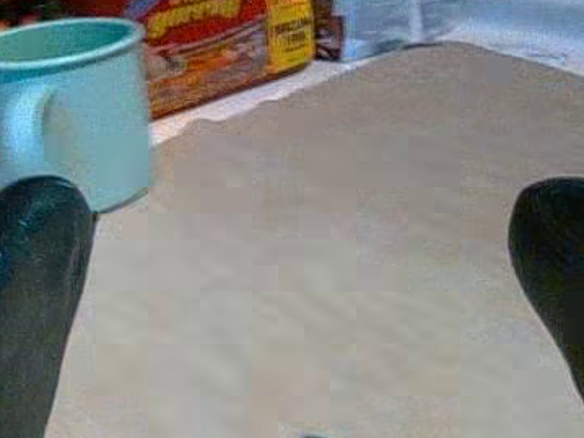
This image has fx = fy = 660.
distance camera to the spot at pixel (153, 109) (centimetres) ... 42
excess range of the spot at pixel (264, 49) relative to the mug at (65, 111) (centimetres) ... 17
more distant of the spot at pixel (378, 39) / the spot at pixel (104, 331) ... spot at pixel (378, 39)
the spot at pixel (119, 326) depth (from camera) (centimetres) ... 25
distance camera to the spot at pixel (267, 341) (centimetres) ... 24
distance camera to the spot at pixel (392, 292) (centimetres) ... 26
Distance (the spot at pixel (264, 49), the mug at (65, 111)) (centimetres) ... 20
